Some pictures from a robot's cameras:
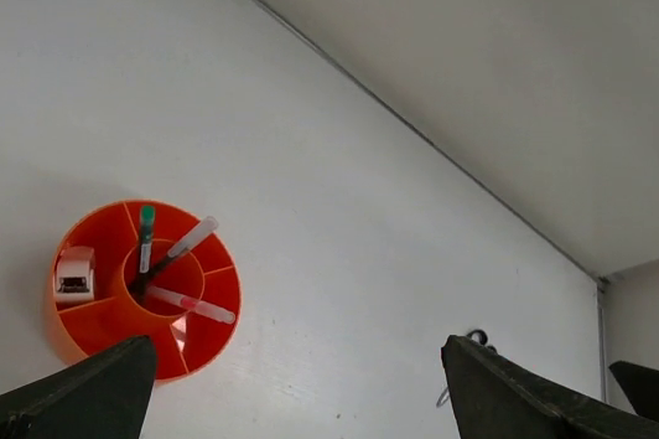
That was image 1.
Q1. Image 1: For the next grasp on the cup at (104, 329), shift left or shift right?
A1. Left.

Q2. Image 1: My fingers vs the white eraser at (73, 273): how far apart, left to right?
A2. 17.0 cm to the left.

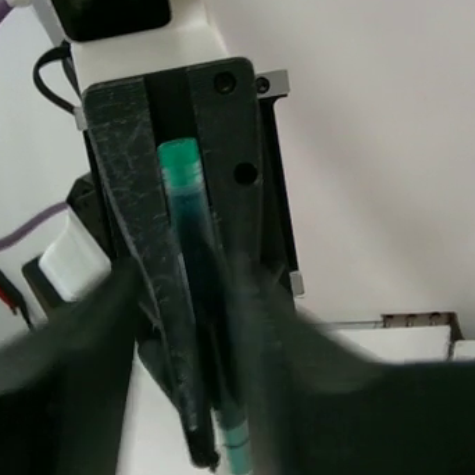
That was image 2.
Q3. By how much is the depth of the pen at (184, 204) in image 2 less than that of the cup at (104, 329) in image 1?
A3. 21.7 cm.

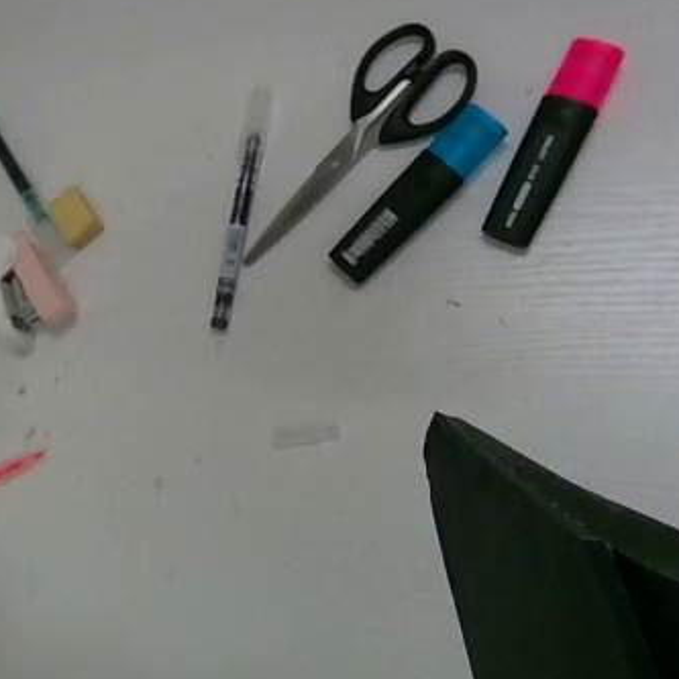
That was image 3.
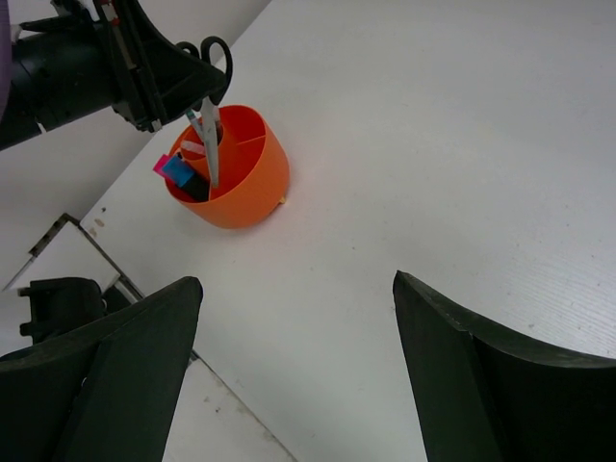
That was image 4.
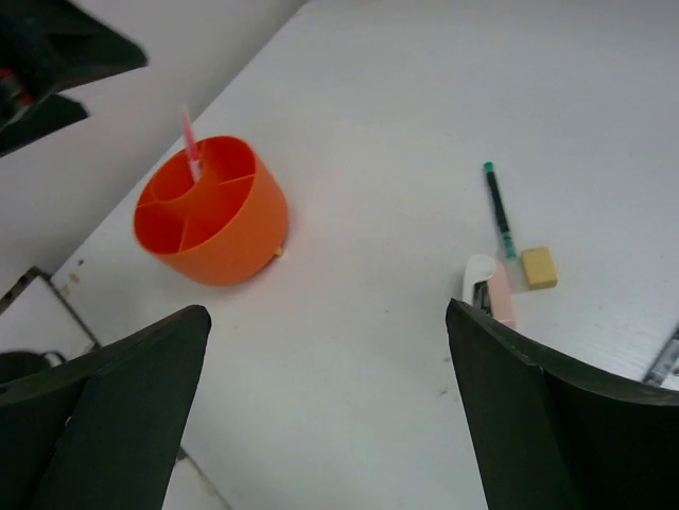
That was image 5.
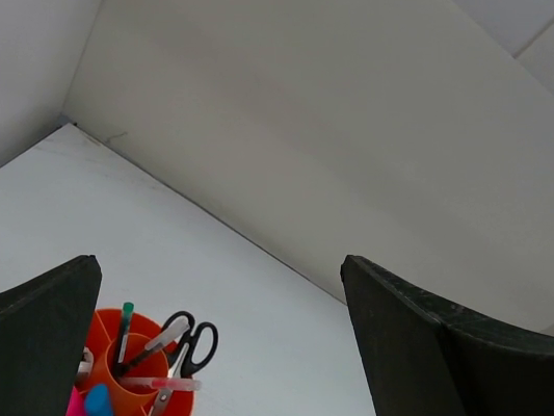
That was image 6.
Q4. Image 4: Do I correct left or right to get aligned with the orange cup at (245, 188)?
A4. Left.

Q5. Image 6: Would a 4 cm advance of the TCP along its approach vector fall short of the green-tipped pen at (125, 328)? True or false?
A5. True.

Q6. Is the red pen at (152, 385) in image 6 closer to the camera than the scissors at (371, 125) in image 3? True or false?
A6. True.

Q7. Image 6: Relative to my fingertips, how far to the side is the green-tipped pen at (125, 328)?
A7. 9.4 cm to the left.

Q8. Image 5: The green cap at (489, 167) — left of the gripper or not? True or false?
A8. False.

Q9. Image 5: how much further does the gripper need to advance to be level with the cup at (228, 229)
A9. Roughly 18.4 cm.

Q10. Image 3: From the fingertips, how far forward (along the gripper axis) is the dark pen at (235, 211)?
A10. Roughly 25.6 cm.

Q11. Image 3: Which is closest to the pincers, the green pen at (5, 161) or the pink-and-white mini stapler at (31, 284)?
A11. The pink-and-white mini stapler.

